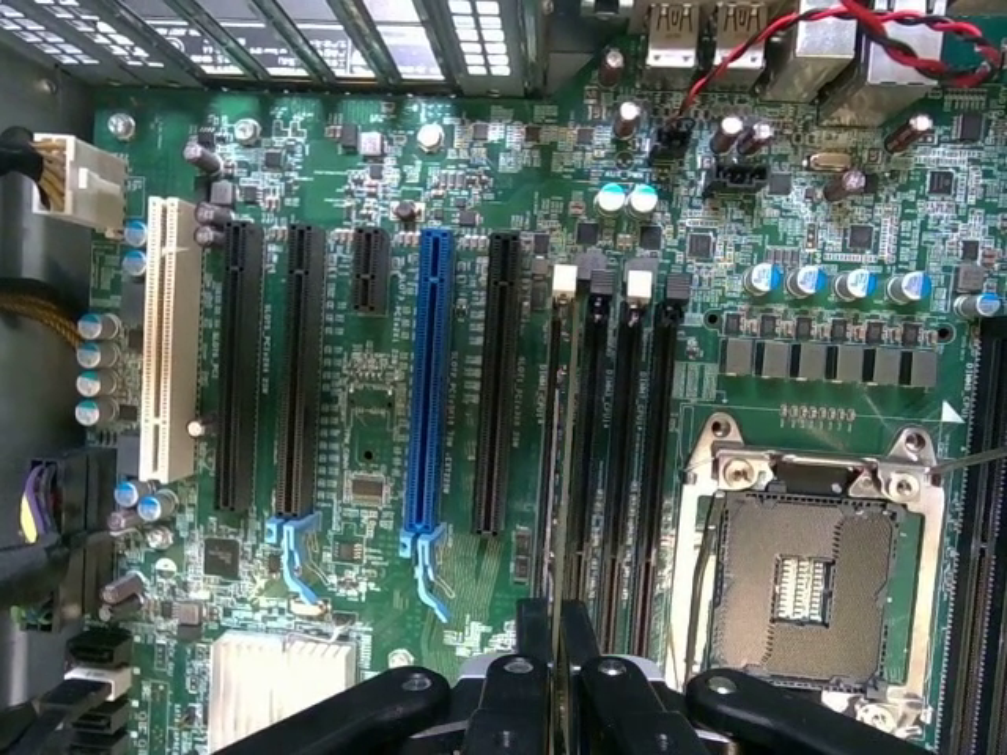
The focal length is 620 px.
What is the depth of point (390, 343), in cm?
19.5
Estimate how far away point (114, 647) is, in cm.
20.0
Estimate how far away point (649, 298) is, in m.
0.168
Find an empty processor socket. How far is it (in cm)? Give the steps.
Location: (812, 582)
Endpoints: (795, 682), (812, 496)
Apparent size = sqrt((812 - 795)^2 + (682 - 496)^2) = 187 px
Physical size: about 5.8 cm
Distance from the camera = focal length * physical size / apparent size = 620 * 5.8 / 187 = 19.2 cm
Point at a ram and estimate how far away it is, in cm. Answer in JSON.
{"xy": [557, 474], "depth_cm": 19.0}
